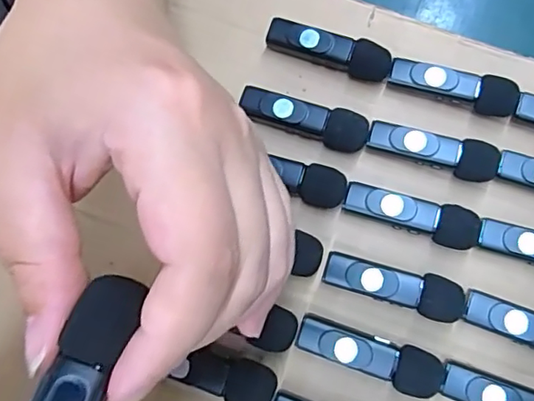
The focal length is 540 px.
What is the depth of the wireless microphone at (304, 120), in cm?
26.9
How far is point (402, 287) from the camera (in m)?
0.241
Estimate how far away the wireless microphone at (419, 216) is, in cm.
25.8
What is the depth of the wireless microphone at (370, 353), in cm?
24.2
